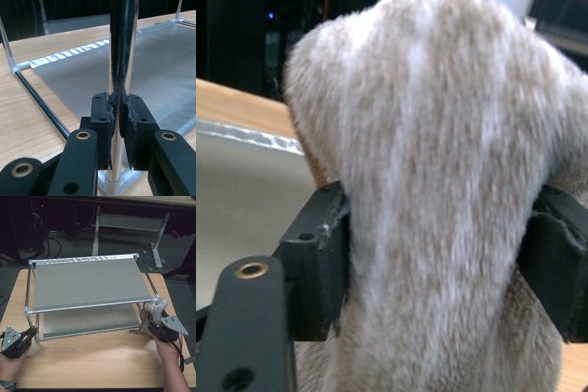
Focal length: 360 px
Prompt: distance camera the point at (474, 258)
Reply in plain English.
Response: About 8.5 cm from the camera.

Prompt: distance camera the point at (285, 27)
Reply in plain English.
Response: About 168.2 cm from the camera.

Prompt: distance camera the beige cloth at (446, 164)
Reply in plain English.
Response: About 8.3 cm from the camera.

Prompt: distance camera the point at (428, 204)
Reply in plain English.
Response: About 8.4 cm from the camera.

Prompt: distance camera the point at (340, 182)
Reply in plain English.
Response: About 9.1 cm from the camera.

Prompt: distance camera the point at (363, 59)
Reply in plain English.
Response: About 8.5 cm from the camera.

